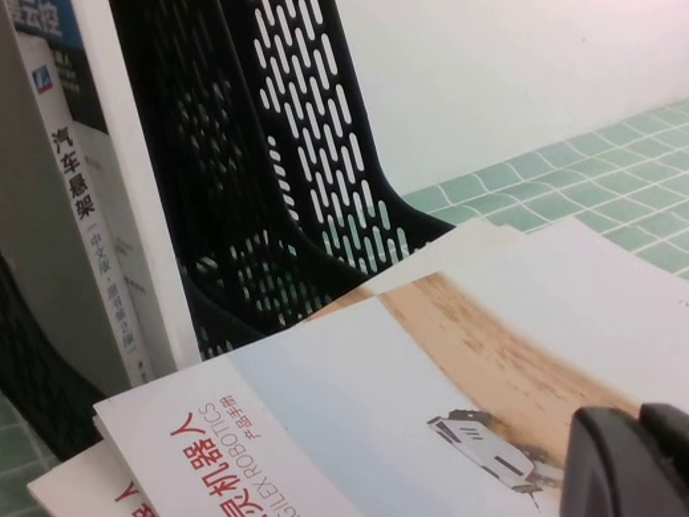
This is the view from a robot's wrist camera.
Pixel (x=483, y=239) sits 18.1in from the camera.
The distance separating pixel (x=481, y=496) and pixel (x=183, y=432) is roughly 4.5in.
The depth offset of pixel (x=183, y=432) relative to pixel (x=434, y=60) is -17.9in.
